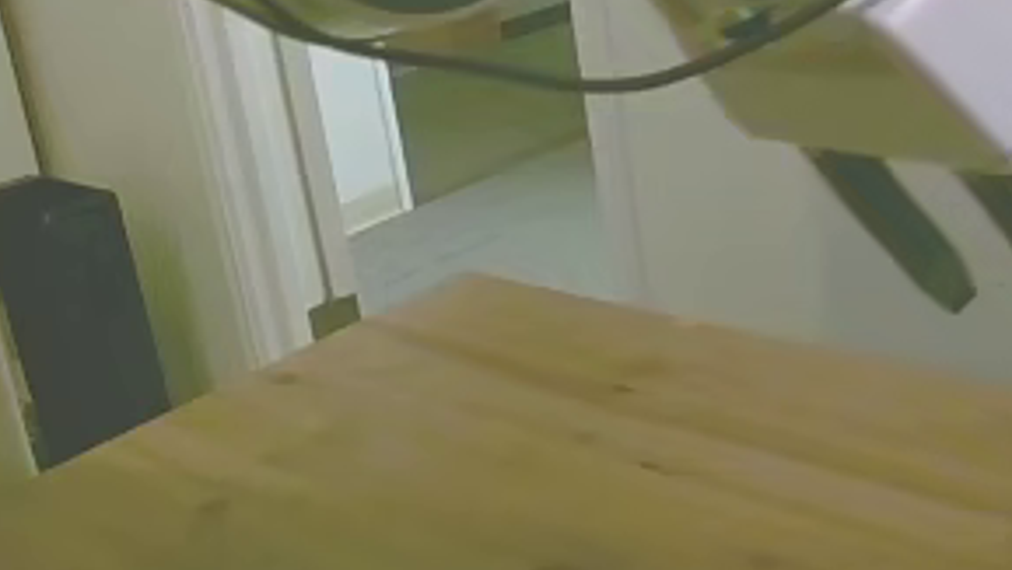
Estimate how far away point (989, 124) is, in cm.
40.0
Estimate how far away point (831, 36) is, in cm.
44.9
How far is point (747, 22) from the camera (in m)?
0.464
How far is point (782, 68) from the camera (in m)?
0.496
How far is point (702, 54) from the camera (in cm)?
55.5
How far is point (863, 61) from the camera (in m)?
0.442
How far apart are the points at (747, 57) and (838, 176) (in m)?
0.066
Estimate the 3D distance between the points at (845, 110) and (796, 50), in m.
0.027
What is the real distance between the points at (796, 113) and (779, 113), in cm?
1.6
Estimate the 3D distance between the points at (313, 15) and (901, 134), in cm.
19.6
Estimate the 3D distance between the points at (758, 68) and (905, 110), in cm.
9.1
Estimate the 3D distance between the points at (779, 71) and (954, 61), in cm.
11.3
